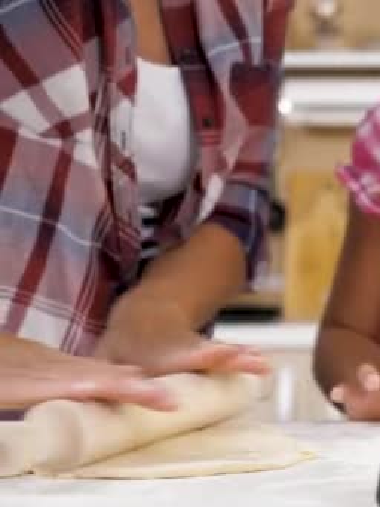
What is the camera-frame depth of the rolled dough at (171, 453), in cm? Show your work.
Edge pixels: (61, 473), (314, 453)
Physical size across the view ≈ 13.8 cm
Apparent size = √((314 - 61)² + (473 - 453)²) = 254 px
Focal length ≈ 2730 px
Distance = focal length × physical size / apparent size = 2730 × 13.8 / 254 = 148.3 cm
